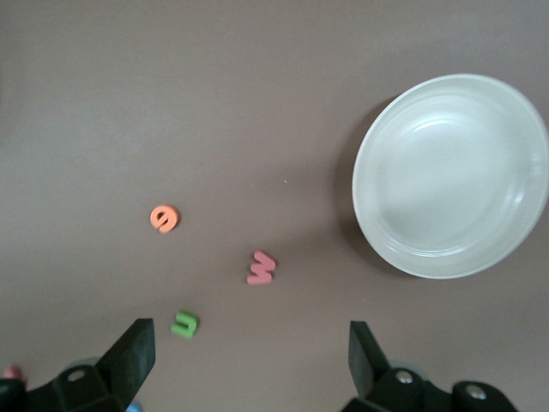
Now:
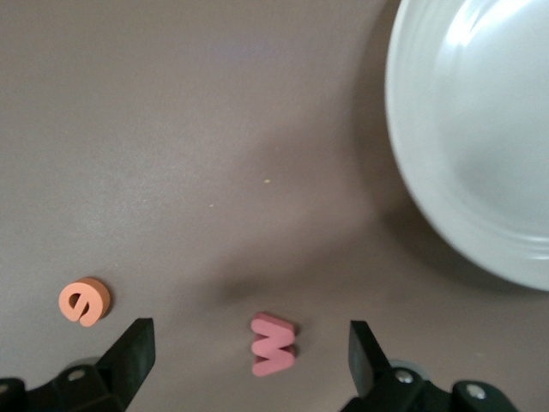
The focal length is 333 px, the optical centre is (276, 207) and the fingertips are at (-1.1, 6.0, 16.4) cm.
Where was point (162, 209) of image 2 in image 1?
[221, 180]
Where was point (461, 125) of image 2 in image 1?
[389, 188]
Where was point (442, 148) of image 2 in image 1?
[377, 198]
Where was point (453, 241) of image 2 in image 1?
[373, 246]
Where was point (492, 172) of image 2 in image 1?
[401, 215]
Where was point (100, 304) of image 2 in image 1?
[174, 222]
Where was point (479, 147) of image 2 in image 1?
[396, 202]
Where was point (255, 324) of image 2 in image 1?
[257, 254]
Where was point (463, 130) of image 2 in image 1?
[390, 191]
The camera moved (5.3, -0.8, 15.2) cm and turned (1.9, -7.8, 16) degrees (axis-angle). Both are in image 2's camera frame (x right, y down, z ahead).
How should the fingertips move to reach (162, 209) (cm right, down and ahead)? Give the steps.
In image 1: (221, 180)
Lens distortion: small
With the camera's turn undone = (221, 180) rotated by (-1.9, 7.8, -16) degrees = (263, 201)
Disparity in x = 263 - 162 = 101 px
Pixels from centre = 263 - 276 = -13 px
Depth = (focal length * move right - pixels from centre * move ahead) / disparity = (333 * 5.3 - (-13) * 15.2) / 101 = (1764.9 - (-197.6)) / 101 = 1962.5 / 101 = 19.4 cm
Right of the camera = (x - centre x) * depth / focal length = (162 - 276) * 19.4 / 333 = -6.6 cm
Down from the camera = (y - centre y) * depth / focal length = (209 - 207) * 19.4 / 333 = 0.1 cm
From the fingertips = (right, down, depth) - fingertips = (-6.6, 0.1, 19.4) - (-1.1, 6.0, 16.4) = (-5.5, -5.9, 3.0) cm
Between the fingers? no
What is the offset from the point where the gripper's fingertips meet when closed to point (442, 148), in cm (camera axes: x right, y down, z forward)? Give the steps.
In image 1: (377, 198)
Lens distortion: small, but the parallax is too slight for a reliable depth
Depth: about 16.5 cm
Right of the camera = (x - centre x) * depth / focal length = (442 - 276) * 16.5 / 333 = 8.2 cm
Down from the camera = (y - centre y) * depth / focal length = (148 - 207) * 16.5 / 333 = -2.9 cm
From the fingertips = (right, down, depth) - fingertips = (8.2, -2.9, 16.5) - (-1.1, 6.0, 16.4) = (9.3, -8.9, 0.1) cm
Between the fingers? no
